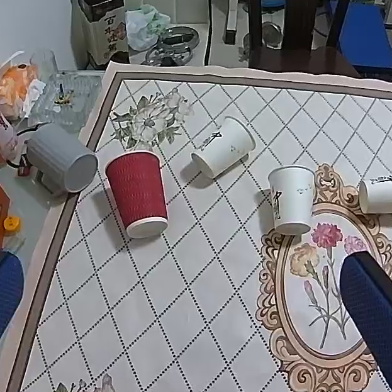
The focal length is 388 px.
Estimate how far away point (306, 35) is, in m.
1.366
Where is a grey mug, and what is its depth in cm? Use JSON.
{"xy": [61, 158], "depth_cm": 60.2}
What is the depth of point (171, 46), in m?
1.412
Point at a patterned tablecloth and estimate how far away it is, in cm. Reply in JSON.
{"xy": [177, 318], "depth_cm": 49.6}
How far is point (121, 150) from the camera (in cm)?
70.3
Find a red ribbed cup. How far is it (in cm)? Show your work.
Location: (137, 194)
Edges: (130, 151), (142, 238)
Size in the image = √((142 − 130)² + (238 − 151)²) = 88 px
Real size ≈ 13.3 cm
Distance from the camera = focal length × real size ÷ size in the image = 388 × 13.3 ÷ 88 = 58.6 cm
